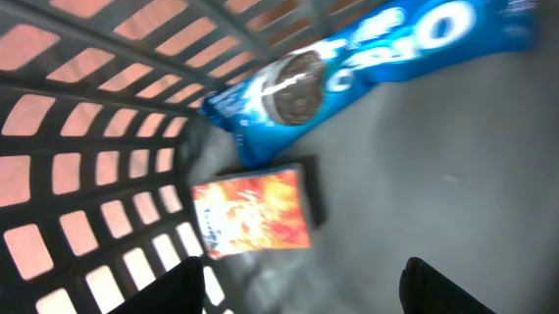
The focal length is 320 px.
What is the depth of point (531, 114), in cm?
19.4
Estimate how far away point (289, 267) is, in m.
0.239
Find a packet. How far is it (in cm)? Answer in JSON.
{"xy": [251, 206], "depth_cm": 20.5}
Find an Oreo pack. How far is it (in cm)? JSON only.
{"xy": [445, 25], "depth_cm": 16.9}
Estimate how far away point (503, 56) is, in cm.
19.4
